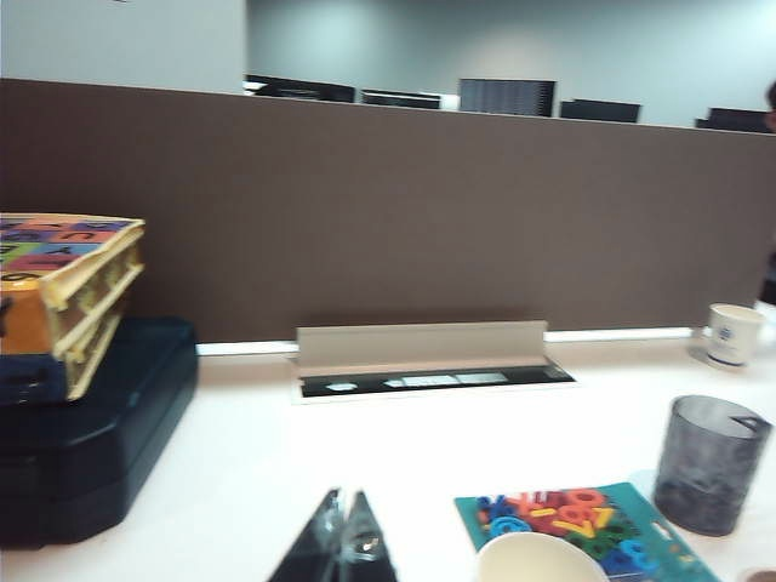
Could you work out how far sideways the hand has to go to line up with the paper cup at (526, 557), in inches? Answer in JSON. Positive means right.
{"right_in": 3.4}
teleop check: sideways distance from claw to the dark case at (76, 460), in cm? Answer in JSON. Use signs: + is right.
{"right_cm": -22.9}
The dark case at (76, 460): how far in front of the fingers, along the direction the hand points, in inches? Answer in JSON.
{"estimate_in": 9.0}
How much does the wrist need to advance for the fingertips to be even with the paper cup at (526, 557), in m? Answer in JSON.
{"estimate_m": 0.156}
